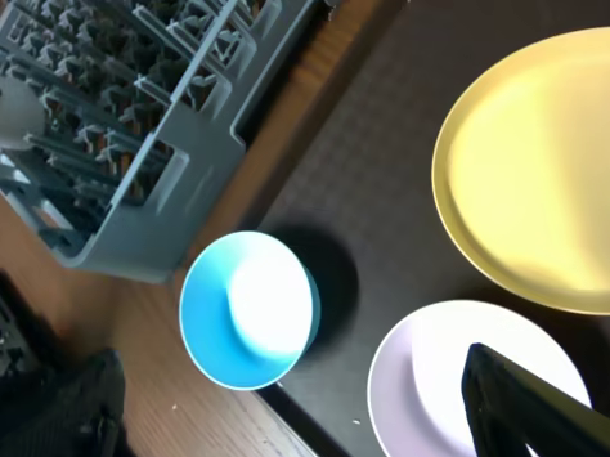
Tell me the sideways distance I'd have to cover to line up with the light blue bowl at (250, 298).
1: right by 3.2 cm
2: left by 3.2 cm
2
What forward distance along the gripper's axis separates the fingertips from the yellow plate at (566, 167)?
1: 10.3 cm
2: 20.0 cm
2
Is the yellow plate sitting left or right of the fingertips?
1: right
2: left
1
gripper pushed 10 cm where it points... still short of the light blue bowl?
1: Yes
2: No
1
